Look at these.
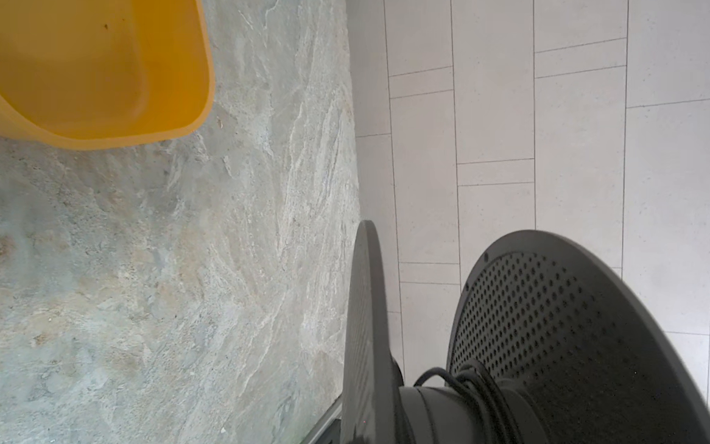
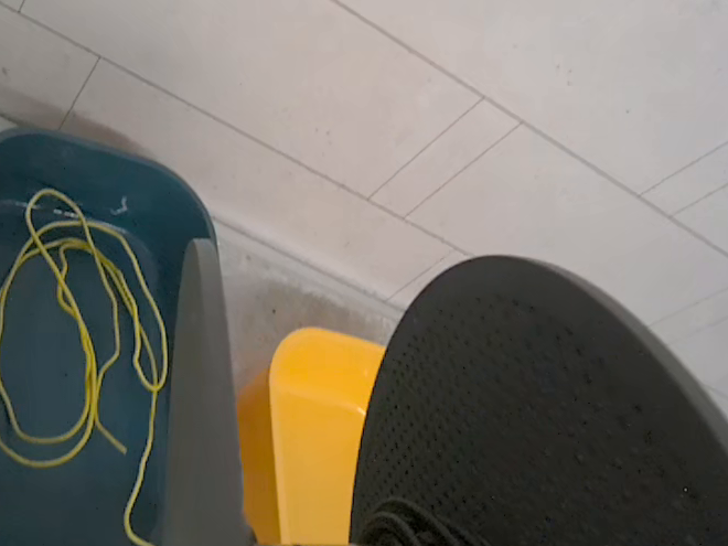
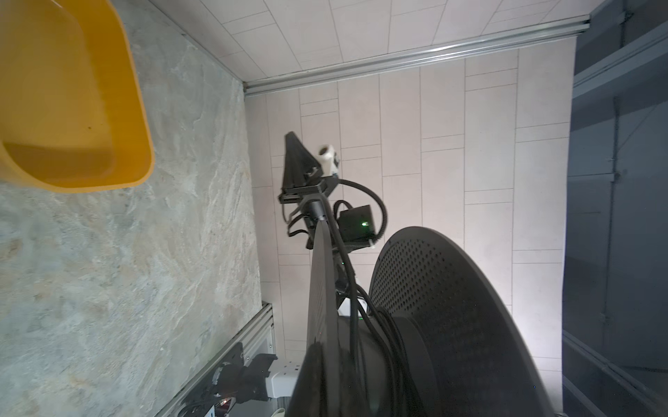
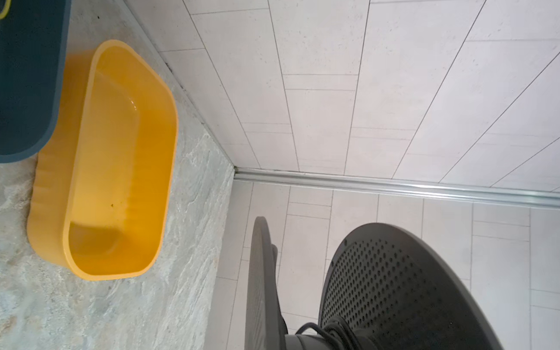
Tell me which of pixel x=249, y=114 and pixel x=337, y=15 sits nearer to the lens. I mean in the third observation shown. Pixel x=337, y=15
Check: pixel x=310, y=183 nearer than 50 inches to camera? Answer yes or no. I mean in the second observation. Yes
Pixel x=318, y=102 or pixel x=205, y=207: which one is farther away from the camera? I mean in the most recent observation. Pixel x=205, y=207
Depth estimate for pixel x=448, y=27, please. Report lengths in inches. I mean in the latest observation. 16.9 inches
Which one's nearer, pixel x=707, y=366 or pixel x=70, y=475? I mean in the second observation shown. Pixel x=70, y=475
